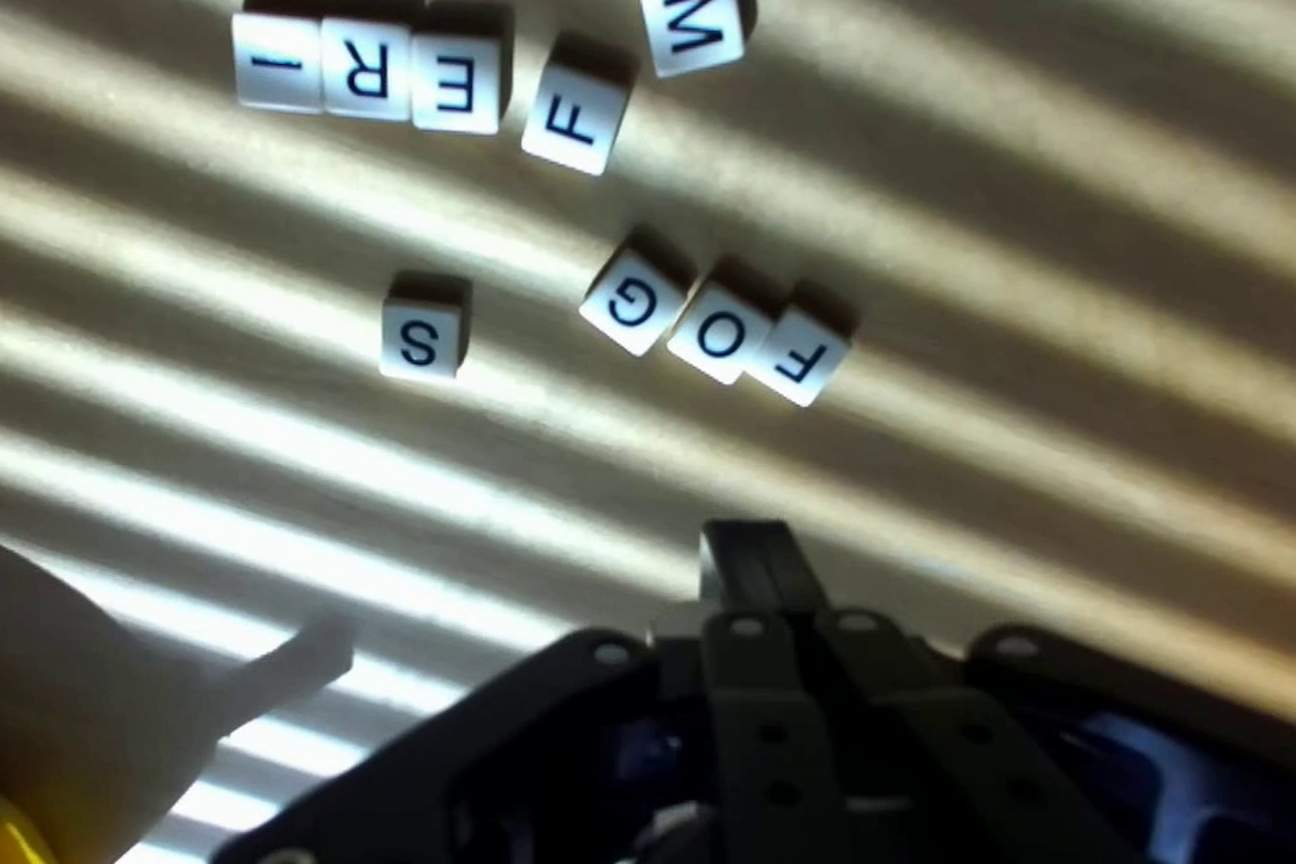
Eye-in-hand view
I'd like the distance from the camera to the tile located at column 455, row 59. Approximately 20.3 centimeters.
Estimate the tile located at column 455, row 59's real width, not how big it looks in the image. Roughly 1.8 centimeters.
